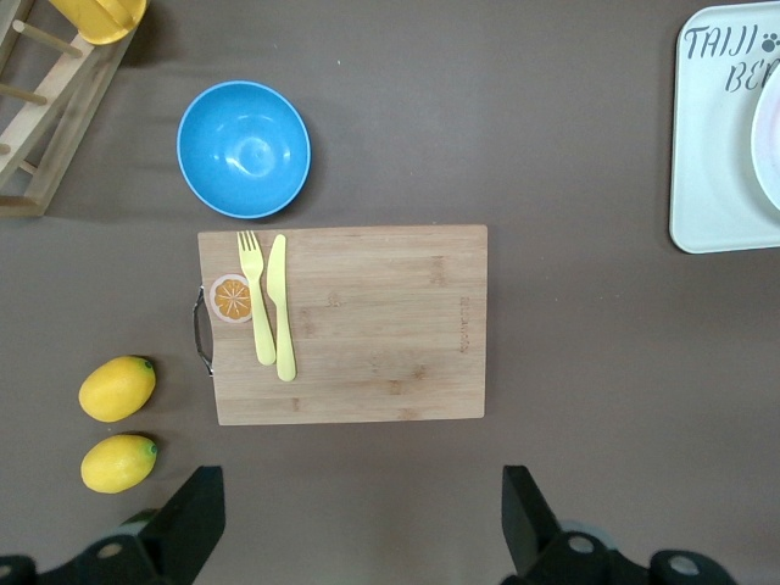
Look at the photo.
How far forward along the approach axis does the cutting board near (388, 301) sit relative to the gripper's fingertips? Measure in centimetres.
39.2 cm.
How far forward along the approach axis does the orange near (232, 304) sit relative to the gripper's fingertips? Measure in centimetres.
38.4 cm.
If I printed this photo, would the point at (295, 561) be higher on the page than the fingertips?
No.
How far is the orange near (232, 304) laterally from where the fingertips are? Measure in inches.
Left 7.0 in.
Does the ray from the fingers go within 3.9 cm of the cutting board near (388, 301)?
Yes.
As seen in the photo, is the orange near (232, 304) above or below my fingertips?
Above.
